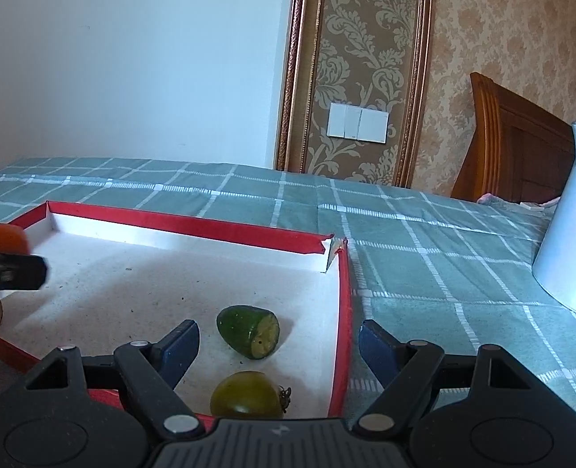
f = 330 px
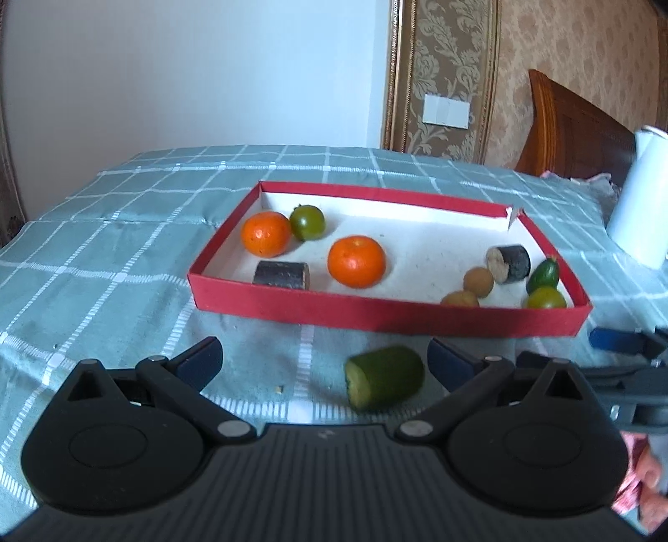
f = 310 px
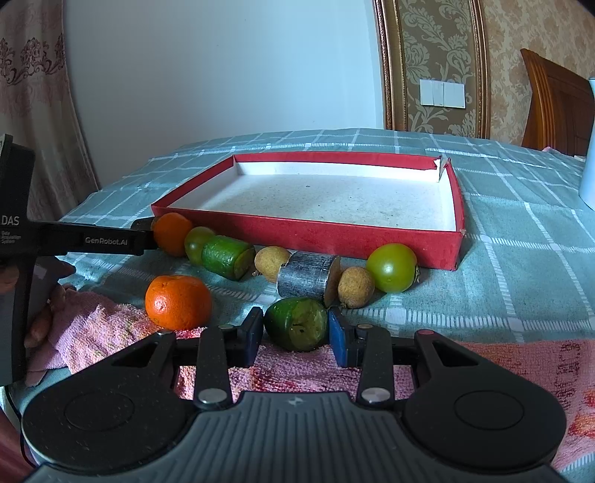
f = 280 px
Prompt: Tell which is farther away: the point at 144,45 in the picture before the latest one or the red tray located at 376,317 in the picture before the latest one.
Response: The farther one is the point at 144,45 in the picture before the latest one.

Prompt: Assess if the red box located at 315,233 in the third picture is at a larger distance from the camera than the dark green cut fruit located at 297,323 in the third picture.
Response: yes

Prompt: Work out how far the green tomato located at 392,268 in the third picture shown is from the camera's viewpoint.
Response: That's 6.7 inches.

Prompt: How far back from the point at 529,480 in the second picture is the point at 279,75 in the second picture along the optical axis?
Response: 28.5 inches farther.

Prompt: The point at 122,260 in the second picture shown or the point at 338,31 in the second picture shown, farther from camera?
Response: My answer is the point at 338,31 in the second picture shown.

